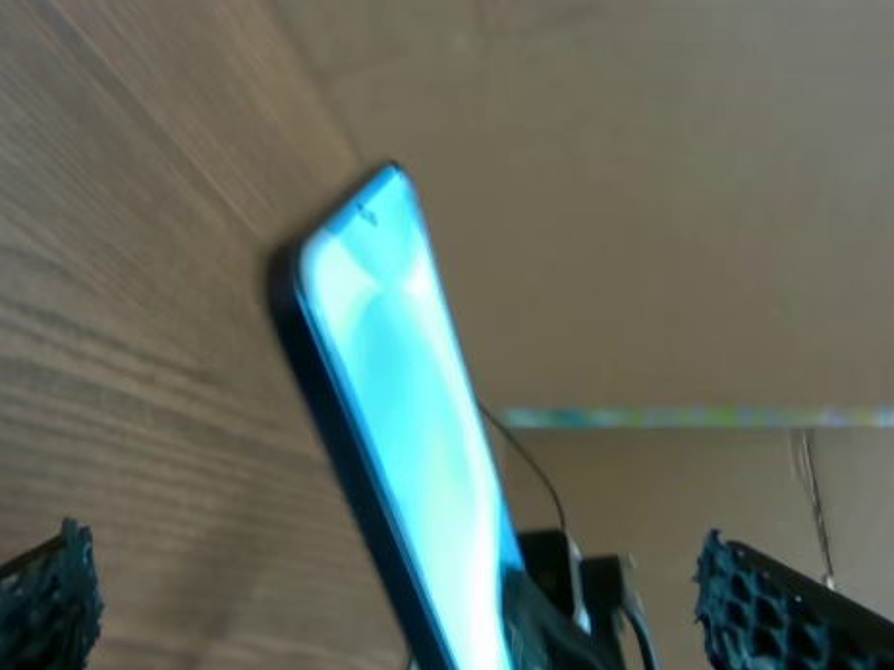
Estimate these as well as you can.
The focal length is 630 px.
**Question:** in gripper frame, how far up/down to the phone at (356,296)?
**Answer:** up: 3.2 cm

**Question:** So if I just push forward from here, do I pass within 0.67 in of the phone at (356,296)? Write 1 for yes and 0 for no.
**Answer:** 0

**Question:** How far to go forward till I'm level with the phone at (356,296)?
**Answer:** ~2.9 cm

